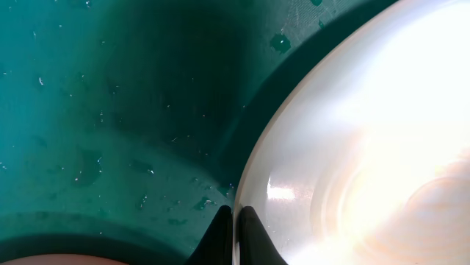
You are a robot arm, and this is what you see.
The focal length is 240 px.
> A crop window starts centred on the image; to move it farther from the pale blue plate located at (352,148), should it slide left or right?
A: right
B: left
B
> To put the pale blue plate located at (352,148) dead centre, is aiming the camera a bit more to the left the correct fix?
A: yes
B: no
B
> Of the two upright gridlines in a rule-of-thirds overlay, which one, right or left, is closer to the turquoise tray located at (111,110)?
A: right
B: left
B
